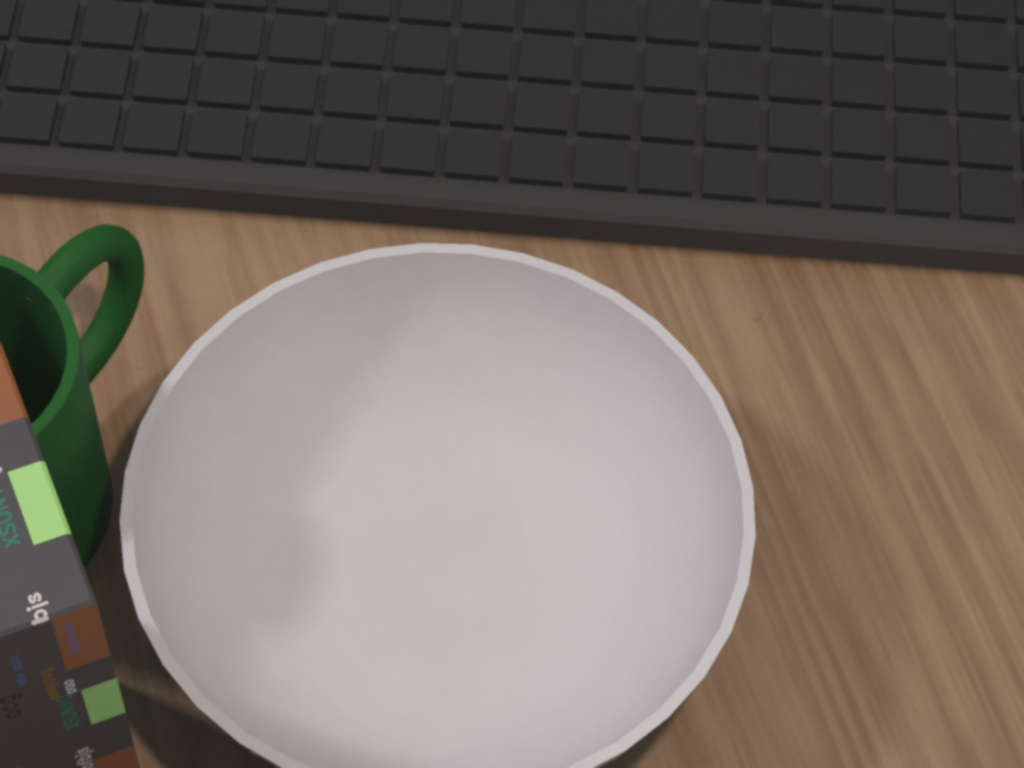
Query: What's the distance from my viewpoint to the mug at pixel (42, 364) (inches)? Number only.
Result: 25.3
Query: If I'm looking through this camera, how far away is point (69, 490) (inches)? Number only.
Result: 24.1
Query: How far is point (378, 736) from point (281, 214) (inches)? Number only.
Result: 6.8
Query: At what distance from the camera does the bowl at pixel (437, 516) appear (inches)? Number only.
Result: 25.8
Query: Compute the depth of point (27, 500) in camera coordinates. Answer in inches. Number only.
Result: 17.8
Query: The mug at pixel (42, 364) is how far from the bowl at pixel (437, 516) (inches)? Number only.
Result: 4.5
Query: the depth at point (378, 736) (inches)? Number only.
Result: 24.2
